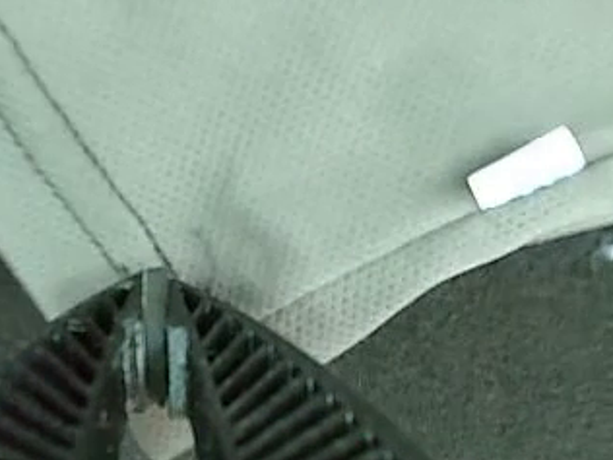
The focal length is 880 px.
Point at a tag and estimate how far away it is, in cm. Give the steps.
Location: (528, 165)
Endpoints: (473, 197), (579, 144)
Size in pixels = sqrt((579 - 473)**2 + (197 - 144)**2) = 119 px
True size ~ 1.9 cm
Distance from the camera = focal length * true size / size in pixels = 880 * 1.9 / 119 = 14.1 cm
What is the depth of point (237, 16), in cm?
13.0
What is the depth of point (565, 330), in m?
0.167
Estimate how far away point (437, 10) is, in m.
0.134
